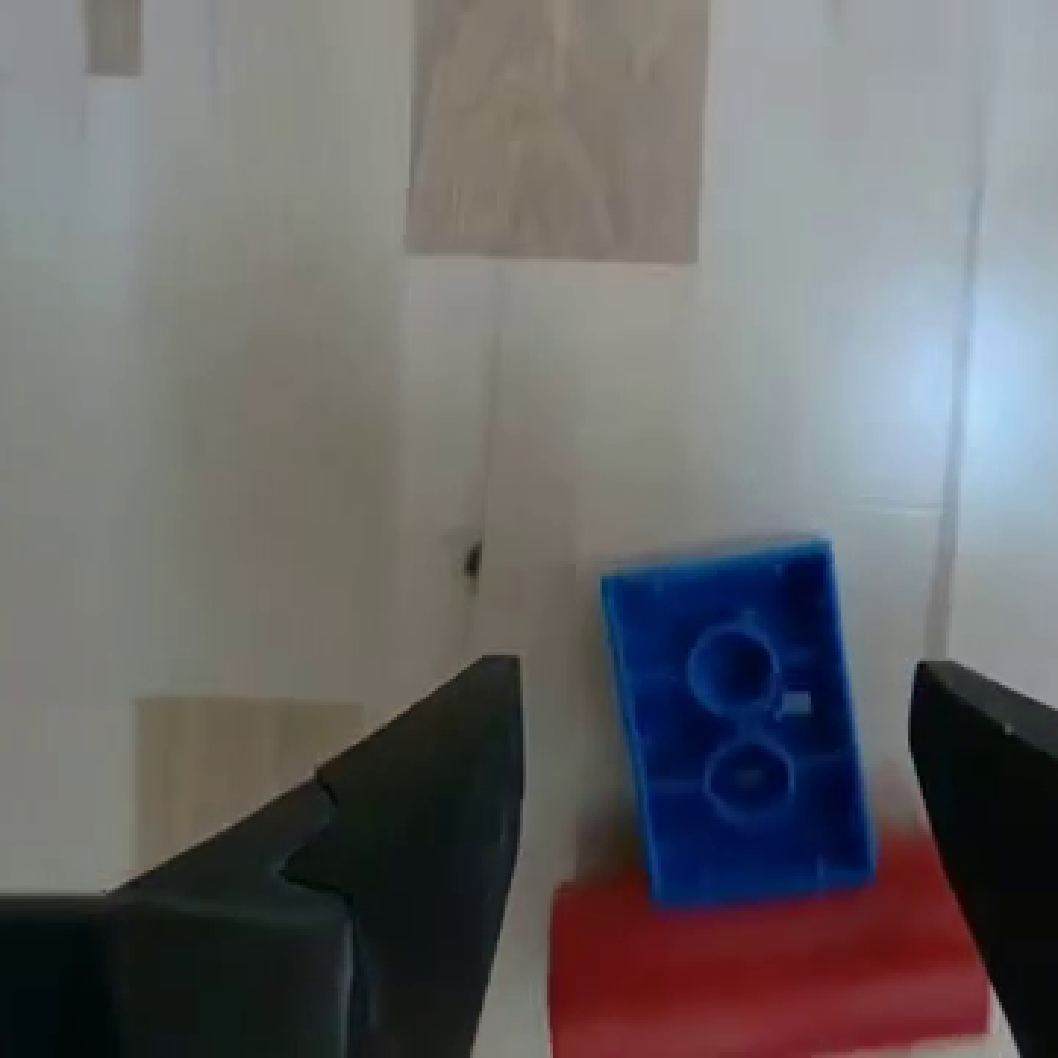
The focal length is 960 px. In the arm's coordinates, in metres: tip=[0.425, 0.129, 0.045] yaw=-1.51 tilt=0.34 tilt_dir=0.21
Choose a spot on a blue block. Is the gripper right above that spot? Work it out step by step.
Blue block: pixel (724, 621)
Spot straight below the gripper: (722, 663)
Gap right in the image ≈ 0.000 m
Gap up in the image ≈ 0.006 m
Image right, in the arm's axes = (cos(yaw), sin(yaw)) = (cos(-1.51), sin(-1.51)) = (0.061, -0.998)
Image up, in the arm's axes = (-sin(yaw), cos(yaw)) = (0.998, 0.061)
Move = gap right × image right + gap up × image up = 0.000 × (0.061, -0.998) + 0.006 × (0.998, 0.061) = (0.006, 0.000) m
Goal = tip + move = (0.425, 0.129) + (0.006, 0.000) = (0.431, 0.129) m
Distance to move = √(0.006² + 0.000²) = 0.006 m
Lined up (within 0.02 m)? 0.006 < 0.02, so yes
